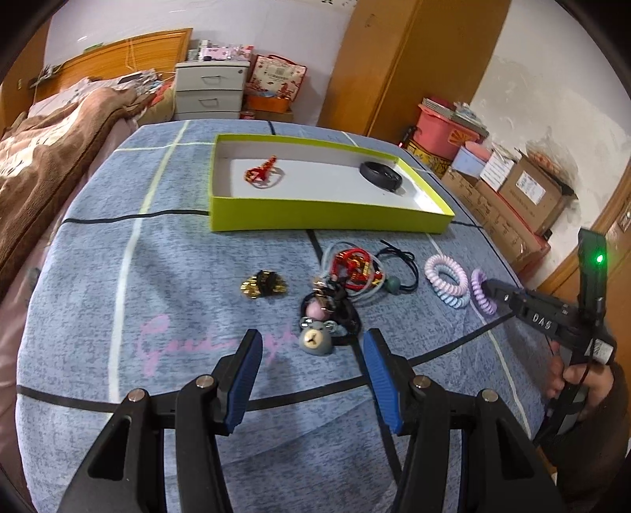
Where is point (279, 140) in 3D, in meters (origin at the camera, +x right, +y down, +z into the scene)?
(-0.042, -0.170, 0.280)

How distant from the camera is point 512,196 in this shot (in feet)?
2.270

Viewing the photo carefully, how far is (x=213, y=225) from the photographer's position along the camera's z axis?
0.181 metres

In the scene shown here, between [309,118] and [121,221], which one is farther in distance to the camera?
[309,118]

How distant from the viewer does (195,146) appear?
0.910 ft

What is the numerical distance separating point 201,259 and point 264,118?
158.8cm

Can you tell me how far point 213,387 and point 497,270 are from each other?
0.365 meters

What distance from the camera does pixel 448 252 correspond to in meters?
0.264

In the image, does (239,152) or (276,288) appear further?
(239,152)

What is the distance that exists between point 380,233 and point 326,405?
17.9 centimetres

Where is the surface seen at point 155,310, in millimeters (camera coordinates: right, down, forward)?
(-101, 25, 132)

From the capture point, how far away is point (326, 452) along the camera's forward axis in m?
0.105

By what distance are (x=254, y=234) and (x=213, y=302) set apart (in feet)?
0.235

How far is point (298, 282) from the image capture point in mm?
179

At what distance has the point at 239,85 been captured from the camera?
37.88 inches

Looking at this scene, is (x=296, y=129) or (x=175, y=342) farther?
(x=296, y=129)

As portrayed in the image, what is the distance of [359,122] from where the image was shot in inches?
42.21

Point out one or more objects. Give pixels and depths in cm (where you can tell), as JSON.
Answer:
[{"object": "blue-grey bedspread", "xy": [178, 276], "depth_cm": 15.3}, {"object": "red bracelet", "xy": [262, 171]}, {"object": "black band", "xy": [381, 175]}, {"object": "bear-face hair tie", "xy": [314, 338]}, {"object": "purple coil hair tie", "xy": [478, 294]}, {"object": "green tray", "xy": [331, 219], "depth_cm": 21.2}]
